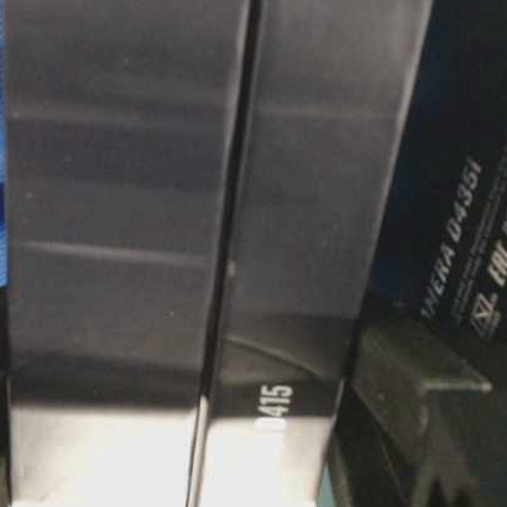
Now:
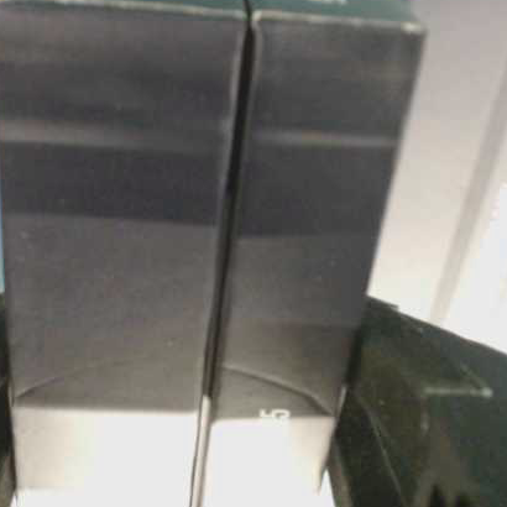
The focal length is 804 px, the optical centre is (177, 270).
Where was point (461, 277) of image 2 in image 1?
out of view
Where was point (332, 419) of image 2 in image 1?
moved
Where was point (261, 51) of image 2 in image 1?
moved
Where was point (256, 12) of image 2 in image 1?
moved
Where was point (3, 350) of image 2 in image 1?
on the gripper
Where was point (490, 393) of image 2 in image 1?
on the gripper
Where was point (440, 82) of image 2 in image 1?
out of view
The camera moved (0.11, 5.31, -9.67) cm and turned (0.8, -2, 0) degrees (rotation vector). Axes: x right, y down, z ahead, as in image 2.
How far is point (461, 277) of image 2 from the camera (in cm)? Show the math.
Match in image 1: out of view, so can't triangulate
Estimated depth ≈ 22.8 cm
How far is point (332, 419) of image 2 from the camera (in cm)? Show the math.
Match in image 1: it moved, so can't triangulate
Estimated depth ≈ 12.1 cm
